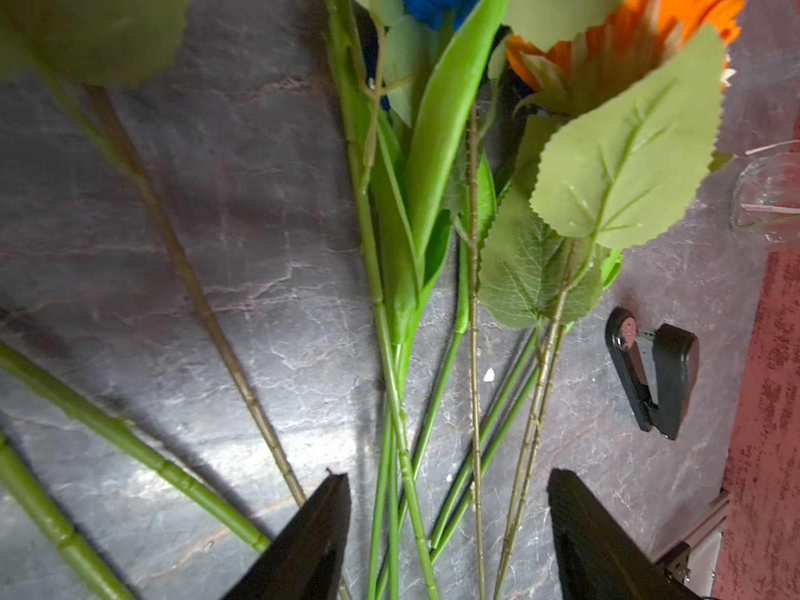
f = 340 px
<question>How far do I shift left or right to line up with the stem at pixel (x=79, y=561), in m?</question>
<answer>For the stem at pixel (x=79, y=561): 0.122 m left.</answer>
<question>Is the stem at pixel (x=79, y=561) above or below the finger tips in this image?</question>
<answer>The stem at pixel (x=79, y=561) appears below the finger tips in the image.</answer>
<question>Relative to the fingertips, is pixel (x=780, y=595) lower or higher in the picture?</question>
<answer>In the picture, pixel (x=780, y=595) appears lower than the fingertips.</answer>
